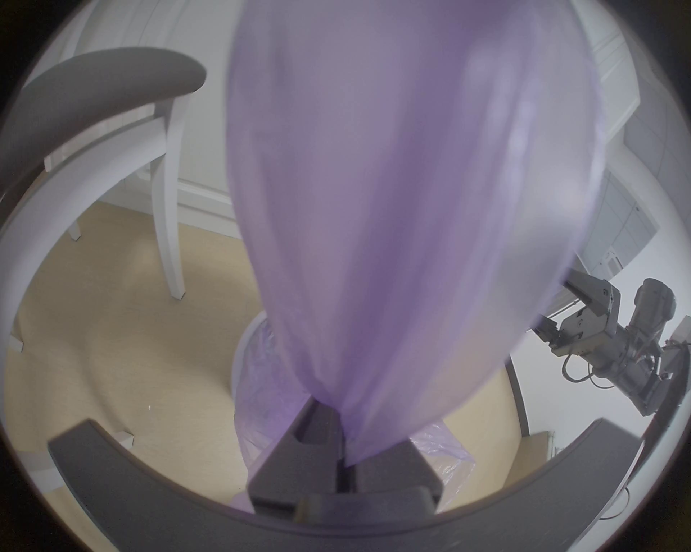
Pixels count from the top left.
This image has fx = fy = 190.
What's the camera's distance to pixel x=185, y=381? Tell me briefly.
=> The depth is 26.8 centimeters.
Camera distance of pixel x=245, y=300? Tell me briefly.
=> Roughly 44.3 centimeters.
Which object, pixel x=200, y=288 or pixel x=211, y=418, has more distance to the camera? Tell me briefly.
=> Pixel x=200, y=288, it's more distant.
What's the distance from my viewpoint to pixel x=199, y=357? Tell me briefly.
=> About 31.0 centimeters from the camera.
